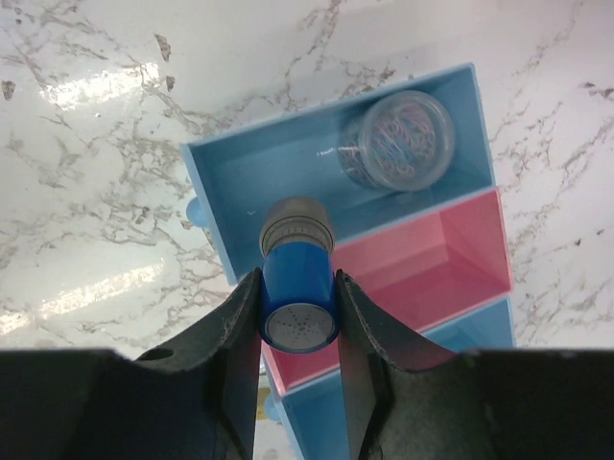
Q1. I'd like to know the distance between the surface at [207, 232] and the surface at [515, 180]. I need it in cm. Format: JSON
A1. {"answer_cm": 25.8}

Q2. Distance of the surface at [377, 194] from the lens (cm)? Format: JSON
A2. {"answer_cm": 28.0}

Q3. Measure the surface at [377, 194] to the surface at [167, 93], straight line. I need it in cm. Format: JSON
A3. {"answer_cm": 16.0}

Q4. checking depth order, the surface at [330, 58] or the surface at [532, 80] nearer the camera? Format: JSON
A4. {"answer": "surface at [330, 58]"}

Q5. between the surface at [515, 180] and the surface at [167, 93] which is further from camera
Format: JSON
A5. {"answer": "surface at [515, 180]"}

Q6. Guess how far the surface at [207, 232] is from the lens. I need it in cm. Format: JSON
A6. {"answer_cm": 26.3}

